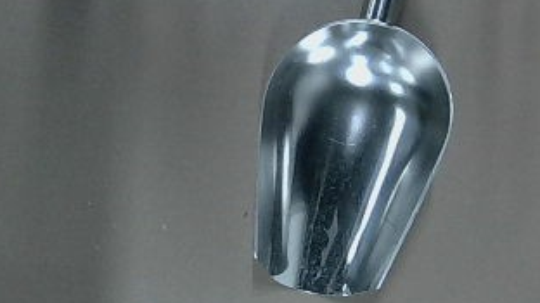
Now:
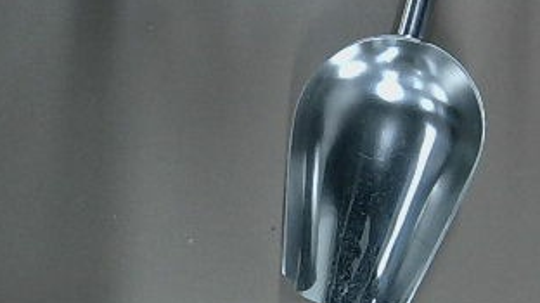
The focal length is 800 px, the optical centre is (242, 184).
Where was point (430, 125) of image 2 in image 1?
[399, 109]
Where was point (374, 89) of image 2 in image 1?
[344, 74]
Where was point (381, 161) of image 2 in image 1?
[352, 146]
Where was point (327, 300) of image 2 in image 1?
[300, 284]
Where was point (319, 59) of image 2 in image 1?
[289, 45]
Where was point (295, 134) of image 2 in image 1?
[264, 118]
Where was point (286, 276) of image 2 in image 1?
[258, 260]
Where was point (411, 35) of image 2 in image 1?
[378, 19]
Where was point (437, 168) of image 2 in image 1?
[406, 152]
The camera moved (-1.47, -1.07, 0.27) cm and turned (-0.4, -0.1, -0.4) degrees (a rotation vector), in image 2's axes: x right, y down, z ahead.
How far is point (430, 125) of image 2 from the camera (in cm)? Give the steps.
Match in image 1: (399, 109)
Lens distortion: small
Corrected for the turn = (399, 109) rotated by (0.4, 0.1, 0.4) degrees = (401, 104)
Disparity in x = 401 - 430 = -29 px
Pixels from centre = 401 - 242 = 159 px
Depth = (focal length * move right - pixels from centre * move ahead) / disparity = (800 * (-1.47) - 159 * 0.27) / (-29) = (-1176 - 42.93) / (-29) = -1218.93 / (-29) = 42.0 cm
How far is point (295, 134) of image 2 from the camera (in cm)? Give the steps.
Match in image 1: (264, 118)
Lens distortion: small
Corrected for the turn = (264, 118) rotated by (0.4, 0.1, 0.4) degrees = (266, 113)
Disparity in x = 266 - 295 = -29 px
Pixels from centre = 266 - 242 = 24 px
Depth = (focal length * move right - pixels from centre * move ahead) / disparity = (800 * (-1.47) - 24 * 0.27) / (-29) = (-1176 - 6.48) / (-29) = -1182.48 / (-29) = 40.8 cm
